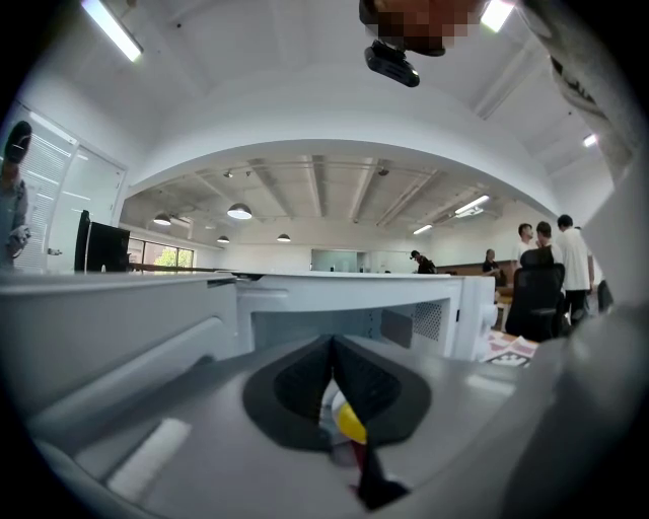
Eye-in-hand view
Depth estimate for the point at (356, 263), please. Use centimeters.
around 483.5 centimeters

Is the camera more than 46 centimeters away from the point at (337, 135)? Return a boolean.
true

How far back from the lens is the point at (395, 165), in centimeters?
around 248.4 centimeters

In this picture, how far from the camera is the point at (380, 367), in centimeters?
around 6.1 centimeters

